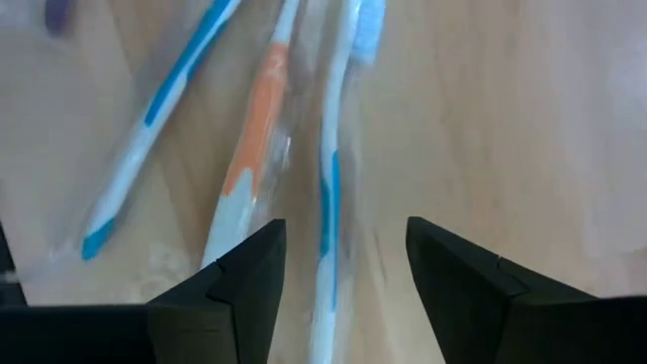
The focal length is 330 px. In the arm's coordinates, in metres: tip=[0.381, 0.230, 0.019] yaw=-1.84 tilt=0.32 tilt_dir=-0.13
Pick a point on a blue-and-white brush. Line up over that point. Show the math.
Blue-and-white brush: at (329, 192)
Spot straight below the gripper: (350, 222)
Offset right in the image ≈ -0.009 m
Offset up in the image ≈ 0.012 m
Image right, in the arm's axes = (cos(yaw), sin(yaw)) = (cos(-1.84), sin(-1.84)) = (-0.266, -0.964)
Image up, in the arm's axes = (-sin(yaw), cos(yaw)) = (0.964, -0.266)
Move = offset right × image right + offset up × image up = -0.009 × (-0.266, -0.964) + 0.012 × (0.964, -0.266) = (0.014, 0.005) m
Target = tip + move = (0.381, 0.230) + (0.014, 0.005) = (0.395, 0.235) m
Distance to move = √(0.014² + 0.005²) = 0.015 m
Lined up before the move (within 0.02 m)? 0.015 < 0.02, so yes
